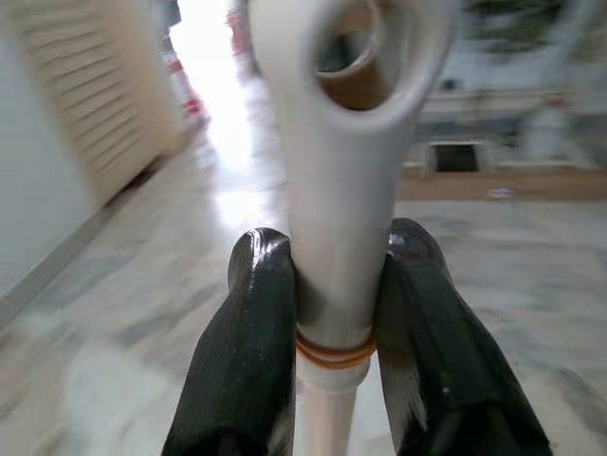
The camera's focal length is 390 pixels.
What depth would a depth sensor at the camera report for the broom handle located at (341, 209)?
Approximately 6.9 centimetres
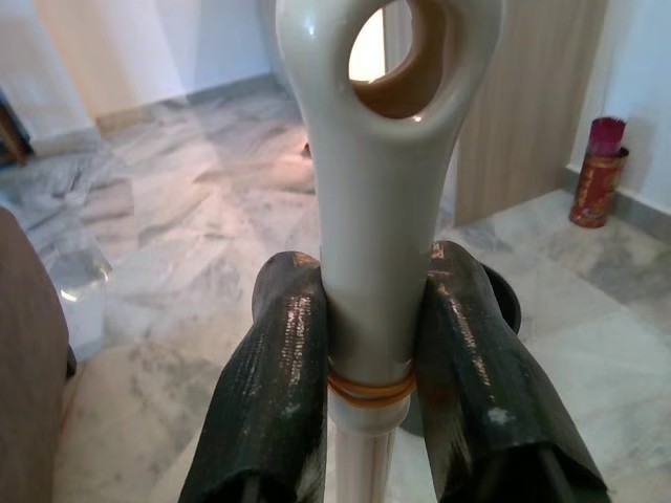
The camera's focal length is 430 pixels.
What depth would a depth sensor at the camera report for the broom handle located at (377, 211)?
Approximately 6.7 centimetres
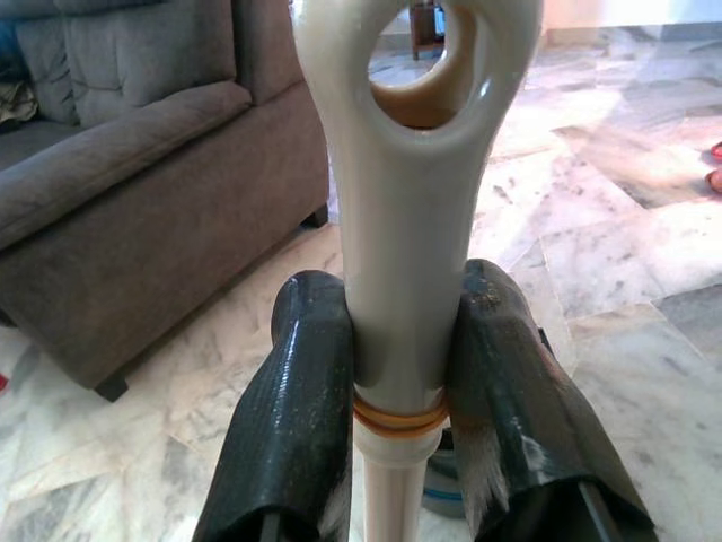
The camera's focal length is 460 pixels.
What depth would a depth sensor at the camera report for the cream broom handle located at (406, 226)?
Approximately 6.6 centimetres
